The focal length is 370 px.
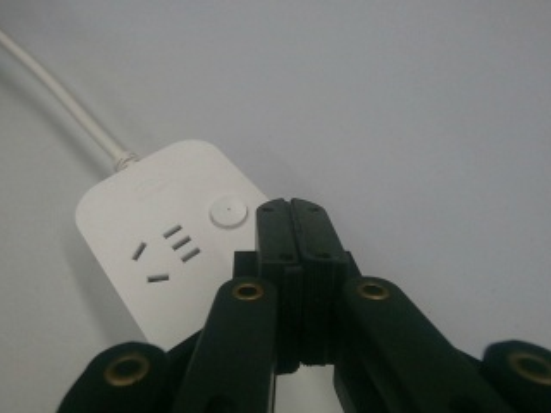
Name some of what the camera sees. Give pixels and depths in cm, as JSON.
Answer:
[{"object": "white plastic power strip", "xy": [159, 250], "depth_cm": 13.6}]

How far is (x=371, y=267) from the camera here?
17.4 cm

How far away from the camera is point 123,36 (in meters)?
0.262

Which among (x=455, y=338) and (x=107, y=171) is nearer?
(x=455, y=338)

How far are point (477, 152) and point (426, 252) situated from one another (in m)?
0.078

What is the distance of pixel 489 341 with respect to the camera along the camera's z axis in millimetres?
160

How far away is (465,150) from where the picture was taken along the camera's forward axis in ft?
0.721

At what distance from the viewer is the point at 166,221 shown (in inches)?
5.63

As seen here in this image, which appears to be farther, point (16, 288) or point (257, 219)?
point (16, 288)

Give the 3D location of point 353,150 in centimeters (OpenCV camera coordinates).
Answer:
(4.3, -3.1, 21.4)

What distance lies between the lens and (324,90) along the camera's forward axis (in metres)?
0.241

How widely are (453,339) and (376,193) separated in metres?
0.076

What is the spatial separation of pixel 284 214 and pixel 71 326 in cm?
11.1

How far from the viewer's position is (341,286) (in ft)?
0.251

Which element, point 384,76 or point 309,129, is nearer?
point 309,129

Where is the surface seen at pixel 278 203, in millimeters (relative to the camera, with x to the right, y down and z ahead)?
(0, -1, 105)

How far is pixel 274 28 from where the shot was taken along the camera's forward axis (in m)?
0.277

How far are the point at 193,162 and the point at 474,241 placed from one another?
138 mm
